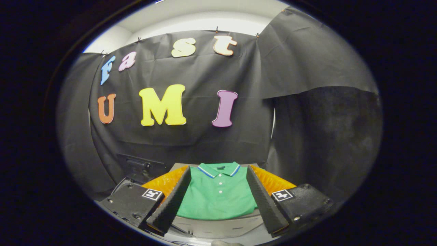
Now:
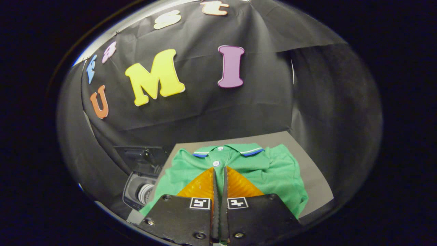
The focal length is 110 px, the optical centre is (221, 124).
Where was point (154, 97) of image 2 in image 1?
[159, 122]
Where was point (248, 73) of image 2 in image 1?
[237, 116]
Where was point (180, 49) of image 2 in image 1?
[188, 87]
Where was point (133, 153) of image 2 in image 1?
[135, 162]
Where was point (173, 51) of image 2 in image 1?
[183, 87]
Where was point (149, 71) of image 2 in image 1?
[160, 99]
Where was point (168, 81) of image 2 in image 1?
[174, 112]
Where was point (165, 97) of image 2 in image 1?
[168, 125]
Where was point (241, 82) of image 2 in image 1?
[230, 123]
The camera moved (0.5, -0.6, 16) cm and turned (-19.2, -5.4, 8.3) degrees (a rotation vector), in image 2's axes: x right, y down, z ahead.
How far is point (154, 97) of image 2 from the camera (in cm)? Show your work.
In image 1: (159, 122)
Lens distortion: too large to triangulate
Depth by eye: about 55.0 cm
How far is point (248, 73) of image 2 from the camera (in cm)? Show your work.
In image 1: (237, 116)
Lens distortion: too large to triangulate
Depth by eye: about 56.0 cm
